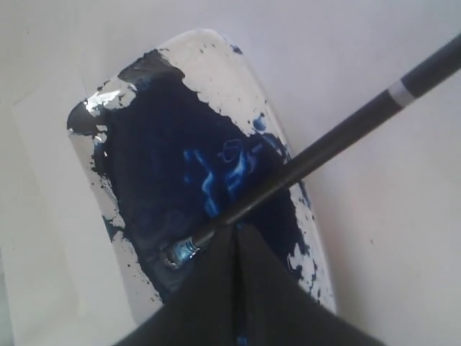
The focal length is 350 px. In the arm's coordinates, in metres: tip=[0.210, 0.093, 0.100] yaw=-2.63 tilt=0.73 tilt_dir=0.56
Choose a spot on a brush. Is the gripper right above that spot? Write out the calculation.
Brush: pixel (324, 148)
Where the gripper would land: (350, 174)
Error right in the picture: about -0.009 m
Error up in the picture: about 0.015 m
Picture right, in the arm's axes = (cos(yaw), sin(yaw)) = (cos(-2.63), sin(-2.63)) = (-0.872, -0.490)
Picture up, in the arm's axes = (-sin(yaw), cos(yaw)) = (0.490, -0.872)
Move = error right * picture right + error up * picture up = -0.009 * (-0.872, -0.490) + 0.015 * (0.490, -0.872) = (0.015, -0.009) m
New position = tip + move = (0.210, 0.093) + (0.015, -0.009) = (0.225, 0.084) m
Length of the move = sqrt(0.015^2 + (-0.009)^2) = 0.017 m
Lined up (within 0.02 m)? 0.017 < 0.02, so yes
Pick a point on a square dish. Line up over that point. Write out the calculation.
Square dish: pixel (216, 65)
Where the gripper would land: (350, 174)
Error right in the picture: about -0.086 m
Error up in the picture: about 0.046 m
Picture right, in the arm's axes = (cos(yaw), sin(yaw)) = (cos(-2.63), sin(-2.63)) = (-0.872, -0.490)
Picture up, in the arm's axes = (-sin(yaw), cos(yaw)) = (0.490, -0.872)
Move = error right * picture right + error up * picture up = -0.086 * (-0.872, -0.490) + 0.046 * (0.490, -0.872) = (0.098, 0.002) m
New position = tip + move = (0.210, 0.093) + (0.098, 0.002) = (0.308, 0.095) m
Length of the move = sqrt(0.098^2 + 0.002^2) = 0.098 m
Lined up already (within 0.02 m)? 0.098 >= 0.02, so no
